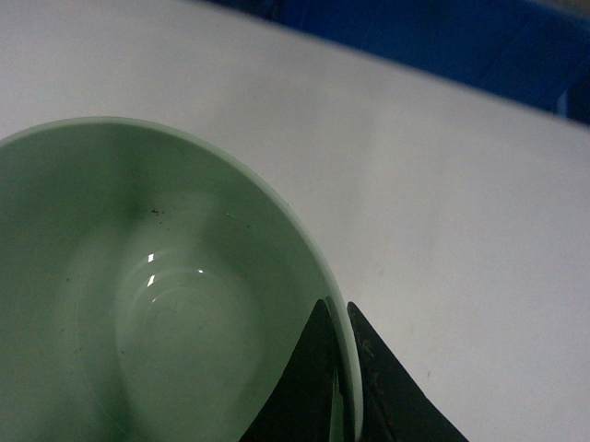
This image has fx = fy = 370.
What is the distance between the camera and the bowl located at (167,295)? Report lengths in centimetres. About 12.6 cm from the camera.
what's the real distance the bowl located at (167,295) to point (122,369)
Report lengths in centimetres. About 2.9 cm, straight-line.
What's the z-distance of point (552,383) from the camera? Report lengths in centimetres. It's 21.6 cm away.
